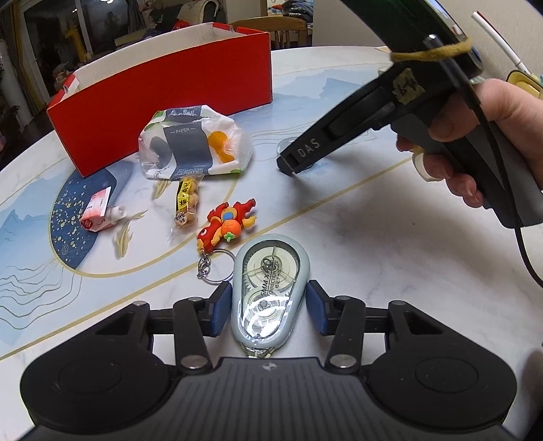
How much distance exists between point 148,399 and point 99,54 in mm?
4559

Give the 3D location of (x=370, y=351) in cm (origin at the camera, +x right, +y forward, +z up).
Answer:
(6.6, 14.1, -8.1)

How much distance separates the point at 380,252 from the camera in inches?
7.33

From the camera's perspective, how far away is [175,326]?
7.8cm

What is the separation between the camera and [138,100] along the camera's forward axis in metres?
0.233

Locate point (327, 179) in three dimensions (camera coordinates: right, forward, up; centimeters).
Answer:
(5.7, 23.7, 4.4)

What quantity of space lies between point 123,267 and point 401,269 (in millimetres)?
225

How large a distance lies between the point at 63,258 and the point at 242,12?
2.167 metres

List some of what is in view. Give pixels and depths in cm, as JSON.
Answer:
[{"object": "red dragon keychain", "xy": [227, 226], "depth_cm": 18.7}, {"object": "small snack packet", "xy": [186, 204], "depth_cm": 19.9}, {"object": "grey-blue correction tape", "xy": [270, 271], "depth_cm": 16.0}, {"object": "plastic-wrapped tissue pack", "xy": [193, 146], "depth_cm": 23.1}, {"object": "small red-and-white tube", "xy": [98, 210], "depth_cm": 18.9}]

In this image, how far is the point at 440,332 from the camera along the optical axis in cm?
6.6

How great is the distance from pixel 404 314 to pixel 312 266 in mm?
101

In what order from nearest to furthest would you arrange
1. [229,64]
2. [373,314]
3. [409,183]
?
1. [373,314]
2. [409,183]
3. [229,64]

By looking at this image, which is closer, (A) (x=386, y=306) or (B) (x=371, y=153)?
(A) (x=386, y=306)

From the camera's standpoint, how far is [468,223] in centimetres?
19.9

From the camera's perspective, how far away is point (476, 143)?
10.9 centimetres

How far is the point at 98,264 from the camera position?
0.187m

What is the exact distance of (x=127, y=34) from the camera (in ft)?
9.241

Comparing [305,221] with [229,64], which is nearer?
[305,221]
